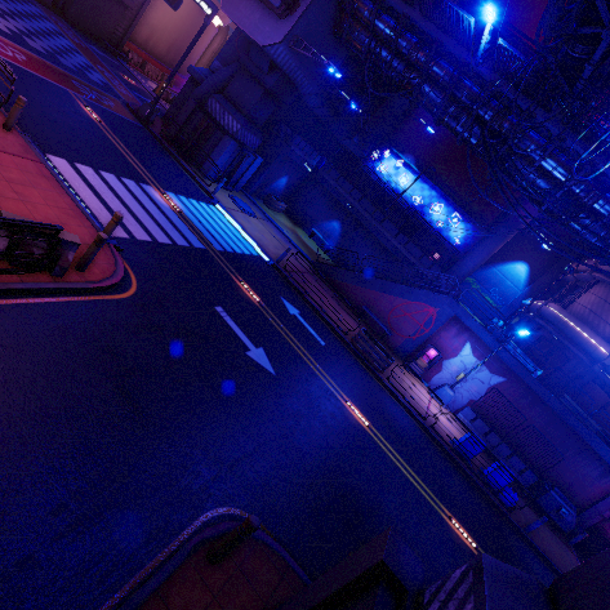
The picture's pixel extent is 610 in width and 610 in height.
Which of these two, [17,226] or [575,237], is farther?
[575,237]

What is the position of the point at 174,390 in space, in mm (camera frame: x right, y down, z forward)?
(-2881, 1869, 8941)

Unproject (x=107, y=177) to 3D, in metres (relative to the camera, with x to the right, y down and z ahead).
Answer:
(-7.21, -4.65, 14.70)

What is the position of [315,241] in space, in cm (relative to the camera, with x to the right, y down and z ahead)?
(76, -517, 3377)

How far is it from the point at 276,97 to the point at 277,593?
24397mm

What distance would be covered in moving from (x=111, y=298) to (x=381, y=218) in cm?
2544

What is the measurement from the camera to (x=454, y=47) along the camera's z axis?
17564mm

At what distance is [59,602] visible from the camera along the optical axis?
15.6 feet

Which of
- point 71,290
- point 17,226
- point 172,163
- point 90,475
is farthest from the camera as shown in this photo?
point 172,163

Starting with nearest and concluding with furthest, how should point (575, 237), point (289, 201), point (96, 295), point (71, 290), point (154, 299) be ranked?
point (71, 290), point (96, 295), point (154, 299), point (575, 237), point (289, 201)

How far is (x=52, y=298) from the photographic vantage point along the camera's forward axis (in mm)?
8276

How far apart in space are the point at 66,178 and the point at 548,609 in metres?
14.5

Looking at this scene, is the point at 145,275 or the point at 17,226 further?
the point at 145,275

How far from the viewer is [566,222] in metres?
18.6

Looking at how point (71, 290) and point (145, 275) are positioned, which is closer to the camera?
point (71, 290)

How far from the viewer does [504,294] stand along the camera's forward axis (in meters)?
41.2

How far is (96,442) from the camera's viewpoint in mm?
6618

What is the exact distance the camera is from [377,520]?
431 inches

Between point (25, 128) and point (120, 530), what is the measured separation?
13.0 m

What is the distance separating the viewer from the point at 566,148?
17395 mm

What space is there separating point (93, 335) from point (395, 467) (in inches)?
417

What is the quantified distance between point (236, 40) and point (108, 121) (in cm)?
1132

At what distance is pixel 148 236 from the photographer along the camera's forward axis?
44.5 ft
